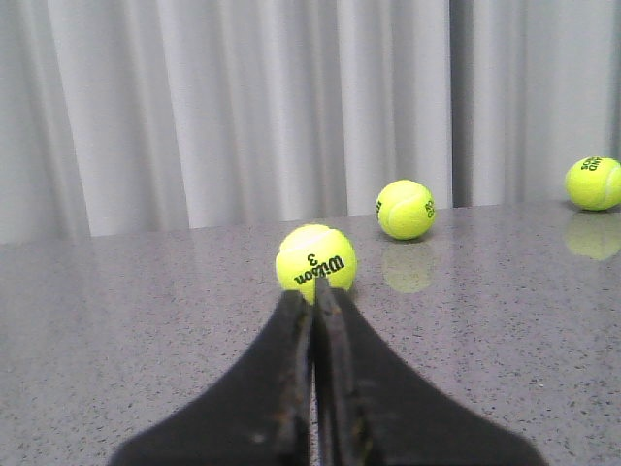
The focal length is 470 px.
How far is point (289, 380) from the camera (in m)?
0.07
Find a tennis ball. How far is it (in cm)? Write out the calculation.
Location: (315, 249)
Endpoints: (278, 276), (352, 246)
Apparent size = √((352 − 278)² + (276 − 246)²) = 80 px
True size ≈ 6.6 cm
Depth = focal length × true size ÷ apparent size = 470 × 6.6 ÷ 80 = 38.8 cm
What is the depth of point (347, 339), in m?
0.09
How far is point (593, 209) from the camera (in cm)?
57.4
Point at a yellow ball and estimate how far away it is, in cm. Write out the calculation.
Location: (404, 206)
Endpoints: (399, 181), (411, 238)
Apparent size = √((411 − 399)² + (238 − 181)²) = 58 px
True size ≈ 6.5 cm
Depth = focal length × true size ÷ apparent size = 470 × 6.5 ÷ 58 = 52.7 cm
